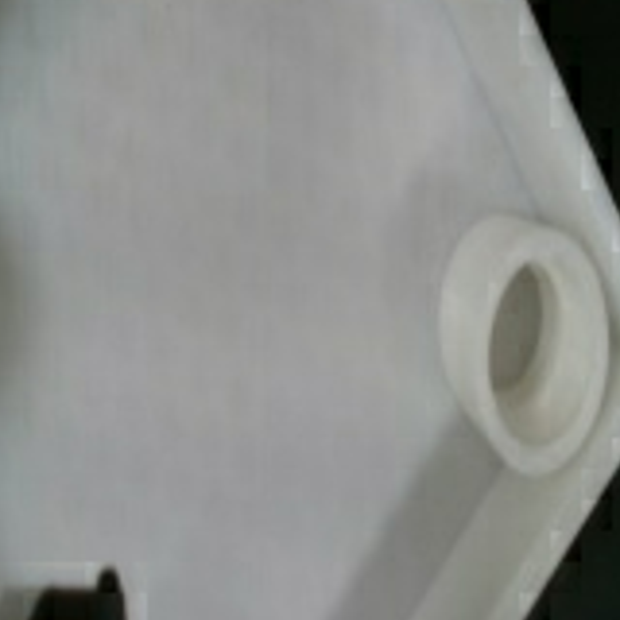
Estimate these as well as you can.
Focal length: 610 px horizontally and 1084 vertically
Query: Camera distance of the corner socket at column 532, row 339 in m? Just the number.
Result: 0.165
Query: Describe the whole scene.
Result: A plain, light grey surface fills most of the blurry view, with a thick off-white ring-shaped object near its corner on the right. A shadowed band runs along the lower right, and a small dark shape pokes in at the bottom left. The areas beyond the corner on the right are black.
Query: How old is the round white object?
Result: I can't tell its age from the photo.
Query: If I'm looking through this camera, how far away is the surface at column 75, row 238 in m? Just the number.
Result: 0.154
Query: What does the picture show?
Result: It shows a blurry, pale surface with an off-white round object with a hollow center near its right-hand corner.
